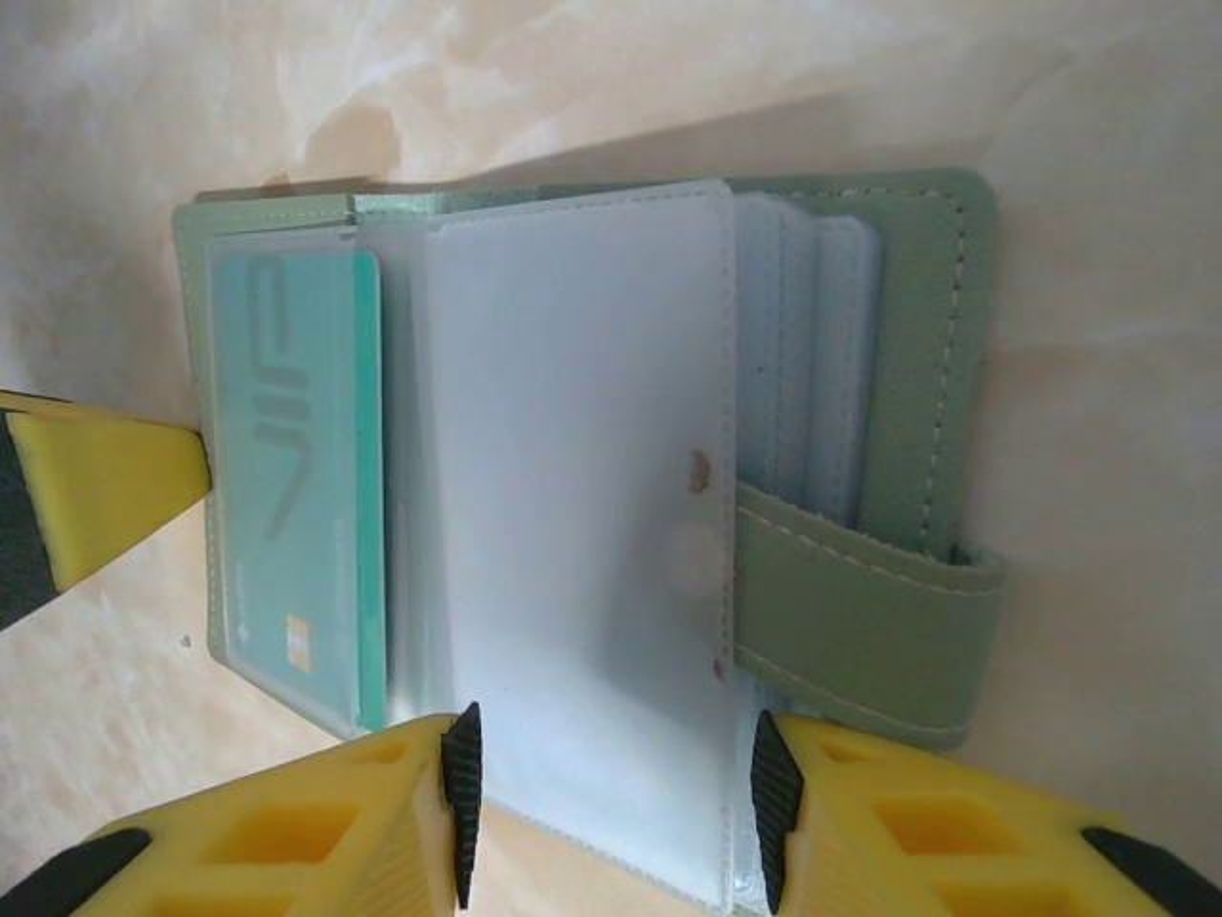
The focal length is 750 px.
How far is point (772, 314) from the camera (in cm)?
8.8
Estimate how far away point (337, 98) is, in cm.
13.4
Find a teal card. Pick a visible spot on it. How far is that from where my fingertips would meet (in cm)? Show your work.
Where the fingertips would meet: pixel (616, 750), depth ≈ 9.3 cm
Teal card: pixel (294, 314), depth ≈ 13.6 cm
Ahead = object depth − fingertip depth = 13.6 − 9.3 = 4.3 cm
Right of the fingertips ≈ -5.8 cm
Down from the fingertips ≈ -6.3 cm
Straight-line distance = √(ahead² + right² + down²) = √(4.3² + (-5.8)² + (-6.3)²) = 9.6 cm
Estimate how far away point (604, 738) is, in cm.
11.0
